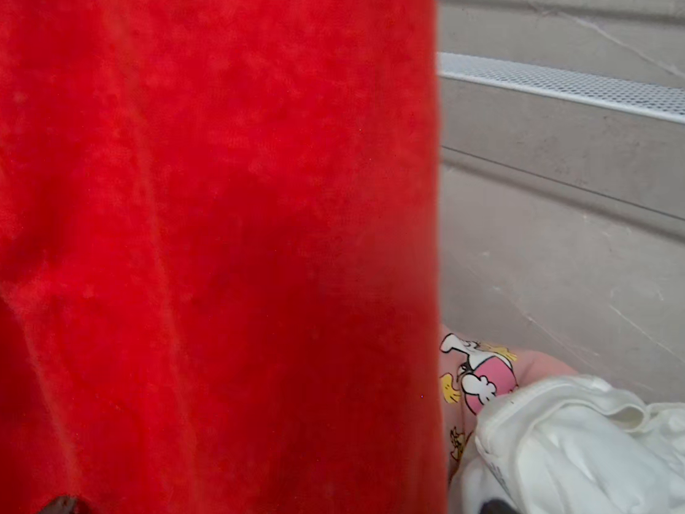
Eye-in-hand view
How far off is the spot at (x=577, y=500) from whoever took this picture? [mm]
220 mm
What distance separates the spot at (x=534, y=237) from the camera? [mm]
406 mm
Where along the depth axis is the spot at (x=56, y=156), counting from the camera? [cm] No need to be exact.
7 cm
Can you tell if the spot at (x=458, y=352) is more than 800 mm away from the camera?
no
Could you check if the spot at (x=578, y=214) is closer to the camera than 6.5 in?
no
